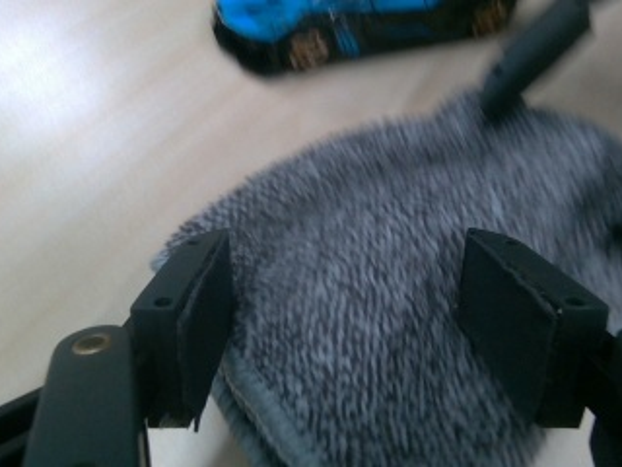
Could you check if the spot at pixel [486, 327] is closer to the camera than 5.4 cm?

No

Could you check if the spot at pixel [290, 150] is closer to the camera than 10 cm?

No

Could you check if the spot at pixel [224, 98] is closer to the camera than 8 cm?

No

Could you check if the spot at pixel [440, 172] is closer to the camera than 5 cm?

No

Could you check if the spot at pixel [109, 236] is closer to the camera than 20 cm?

Yes

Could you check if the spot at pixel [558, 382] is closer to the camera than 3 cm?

No

